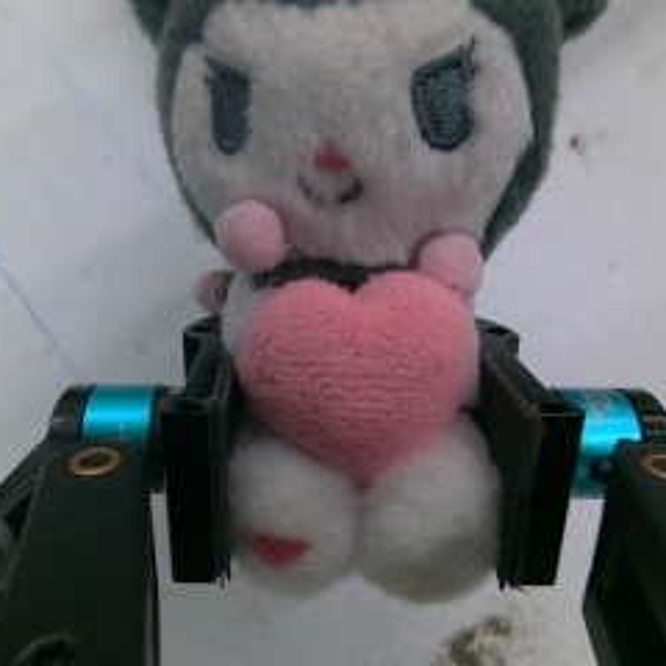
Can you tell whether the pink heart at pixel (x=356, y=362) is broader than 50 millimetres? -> No
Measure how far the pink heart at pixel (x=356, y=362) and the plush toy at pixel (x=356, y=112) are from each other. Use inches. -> About 1.0 inches, straight-line.
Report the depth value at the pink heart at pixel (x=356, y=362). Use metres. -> The camera is 0.059 metres from the pink heart at pixel (x=356, y=362).
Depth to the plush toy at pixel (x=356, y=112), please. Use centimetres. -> About 6.0 centimetres from the camera.
